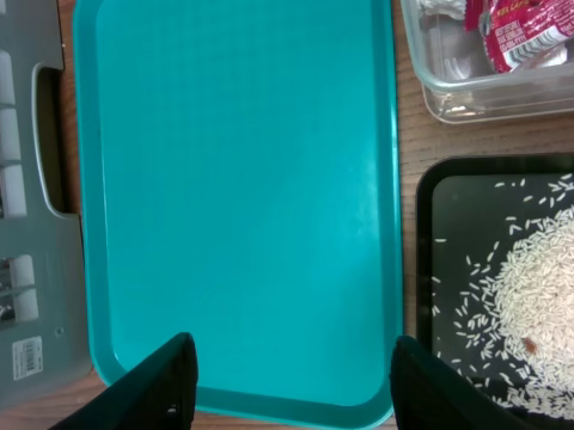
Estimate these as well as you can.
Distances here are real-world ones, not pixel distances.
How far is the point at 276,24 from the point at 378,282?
Around 22.6 centimeters

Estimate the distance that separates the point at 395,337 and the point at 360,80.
Around 19.8 centimeters

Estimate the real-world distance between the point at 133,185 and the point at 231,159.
Around 11.0 centimeters

